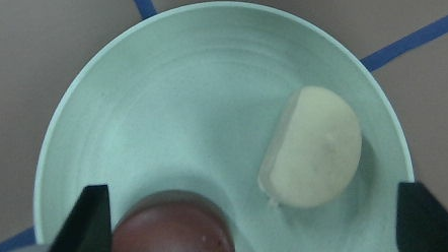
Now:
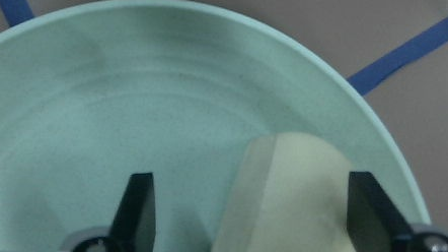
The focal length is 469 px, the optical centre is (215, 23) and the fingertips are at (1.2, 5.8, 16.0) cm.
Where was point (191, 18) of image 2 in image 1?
[255, 15]
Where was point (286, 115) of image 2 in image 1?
[315, 79]
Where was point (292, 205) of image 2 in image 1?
[312, 130]
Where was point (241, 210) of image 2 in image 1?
[279, 133]
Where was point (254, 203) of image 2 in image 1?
[289, 129]
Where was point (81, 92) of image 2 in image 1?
[185, 60]
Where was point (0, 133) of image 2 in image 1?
[138, 82]
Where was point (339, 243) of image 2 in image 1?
[337, 153]
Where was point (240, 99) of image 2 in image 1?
[286, 68]
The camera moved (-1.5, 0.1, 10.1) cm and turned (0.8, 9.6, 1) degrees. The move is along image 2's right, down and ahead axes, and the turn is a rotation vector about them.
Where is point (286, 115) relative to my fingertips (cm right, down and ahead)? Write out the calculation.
Same point in image 1: (315, 79)
Lens distortion: small
Corrected for the turn = (315, 79) rotated by (-0.8, -9.6, -1) degrees = (236, 83)
Disparity in x = 236 - 286 = -50 px
Pixels from centre = 236 - 215 = 21 px
Depth = (focal length × move right - pixels from centre × move ahead) / disparity = (469 × (-1.5) - 21 × 10.1) / (-50) = (-703.5 - 212.1) / (-50) = -915.6 / (-50) = 18.3 cm
Right of the camera = (x - centre x) × depth / focal length = (286 - 215) × 18.3 / 469 = 2.8 cm
Down from the camera = (y - centre y) × depth / focal length = (115 - 23) × 18.3 / 469 = 3.6 cm
From the fingertips = (right, down, depth) - fingertips = (2.8, 3.6, 18.3) - (1.2, 5.8, 16.0) = (1.6, -2.2, 2.3) cm
Is that point where the fingertips would close? no
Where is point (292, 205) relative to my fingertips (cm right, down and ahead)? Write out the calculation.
Same point in image 1: (312, 130)
Lens distortion: small
Corrected for the turn = (312, 130) rotated by (-0.8, -9.6, -1) degrees = (234, 134)
Disparity in y = 134 - 205 = -71 px
Pixels from centre = 134 - 23 = 111 px
Depth = (focal length × move down - pixels from centre × move ahead) / disparity = (469 × 0.1 - 111 × 10.1) / (-71) = (46.9 - 1121.1) / (-71) = -1074.2 / (-71) = 15.1 cm
Right of the camera = (x - centre x) × depth / focal length = (292 - 215) × 15.1 / 469 = 2.5 cm
Down from the camera = (y - centre y) × depth / focal length = (205 - 23) × 15.1 / 469 = 5.9 cm
From the fingertips = (right, down, depth) - fingertips = (2.5, 5.9, 15.1) - (1.2, 5.8, 16.0) = (1.3, 0.1, -0.9) cm
Is that point where the fingertips would close? yes
